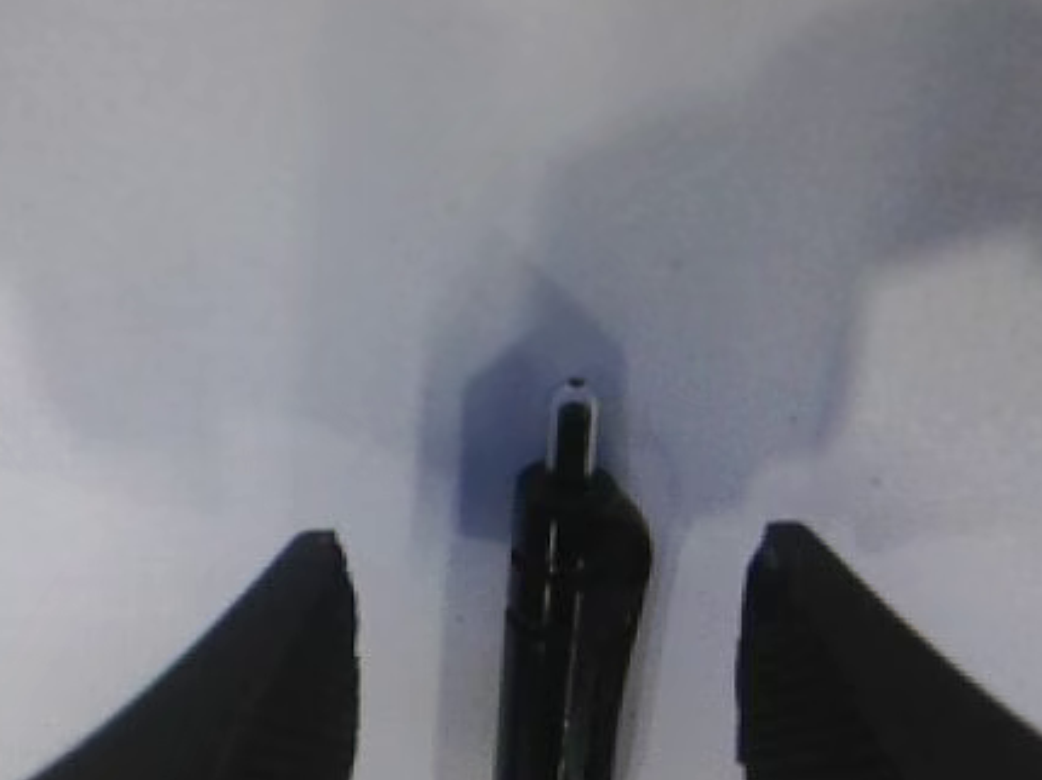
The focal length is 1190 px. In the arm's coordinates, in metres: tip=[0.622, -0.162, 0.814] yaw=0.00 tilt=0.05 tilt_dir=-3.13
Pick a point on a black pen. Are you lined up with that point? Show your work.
Black pen: at (570, 677)
Going straight down, the gripper lands at: (541, 521)
Error right in the picture ≈ 0.003 m
Error up in the picture ≈ -0.018 m
Picture right, in the arm's axes = (cos(yaw), sin(yaw)) = (cos(0.00), sin(0.00)) = (1.000, 0.000)
Picture up, in the arm's axes = (-sin(yaw), cos(yaw)) = (0.000, 1.000)
Move = error right × picture right + error up × picture up = 0.003 × (1.000, 0.000) + (-0.018) × (0.000, 1.000) = (0.003, -0.018) m
New position = tip + move = (0.622, -0.162) + (0.003, -0.018) = (0.625, -0.180) m
Distance to move = √(0.003² + (-0.018)²) = 0.018 m
Lined up (within 0.02 m)? 0.018 < 0.02, so yes
